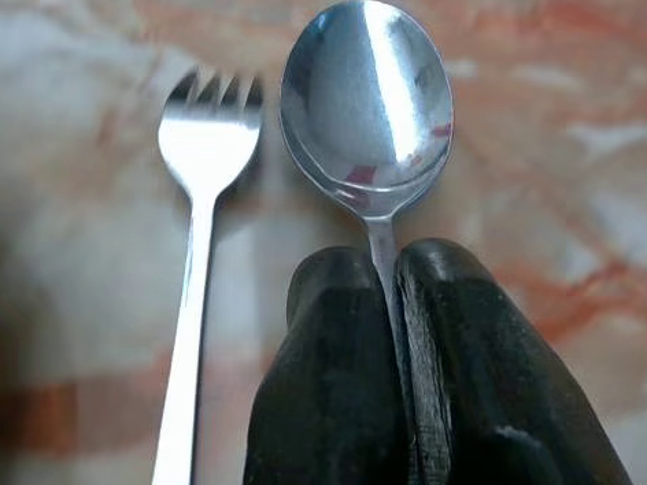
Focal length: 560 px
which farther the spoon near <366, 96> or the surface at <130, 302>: spoon near <366, 96>
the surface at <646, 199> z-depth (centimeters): 15
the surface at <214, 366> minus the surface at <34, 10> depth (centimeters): -7
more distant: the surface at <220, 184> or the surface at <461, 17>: surface at <461, 17>
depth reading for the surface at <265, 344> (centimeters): 11
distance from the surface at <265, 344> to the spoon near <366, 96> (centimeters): 6
